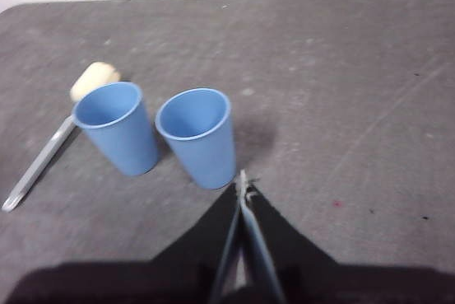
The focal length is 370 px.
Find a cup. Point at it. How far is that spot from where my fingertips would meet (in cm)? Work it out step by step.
Where the fingertips would meet: pixel (242, 192), depth: about 13.4 cm
Cup: pixel (110, 114), depth: about 48.0 cm
Forward = object depth - fingertip depth = 48.0 - 13.4 = 34.6 cm
Right of the fingertips: about -17.0 cm
Down from the fingertips: about -3.4 cm
Total distance = sqrt(forward^2 + right^2 + down^2) = sqrt(34.6^2 + (-17.0)^2 + (-3.4)^2) = 38.7 cm
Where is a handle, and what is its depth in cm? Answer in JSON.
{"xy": [17, 194], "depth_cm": 49.4}
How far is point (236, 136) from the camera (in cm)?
51.4
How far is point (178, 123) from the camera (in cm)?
43.8
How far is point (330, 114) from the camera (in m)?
0.51
